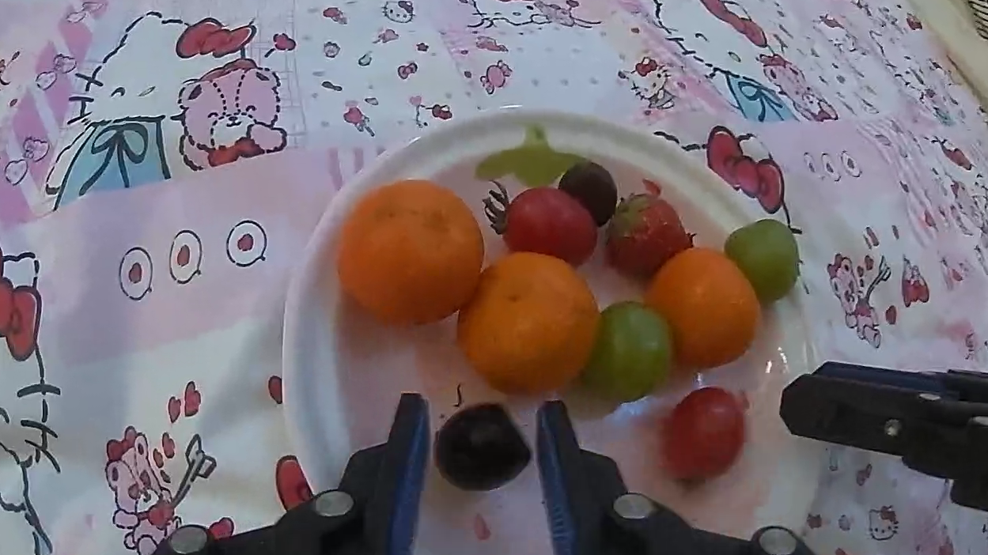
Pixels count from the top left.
To reach the big red strawberry near (645, 230), does the dark grape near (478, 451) need to go left or right, judging by the image? -> right
Toward the big red strawberry near (645, 230) in the image: is the dark grape moved up or down? -> up
Considering only width, is the dark grape too wide to pass between fingers opened to 6 centimeters? True or false? -> False.
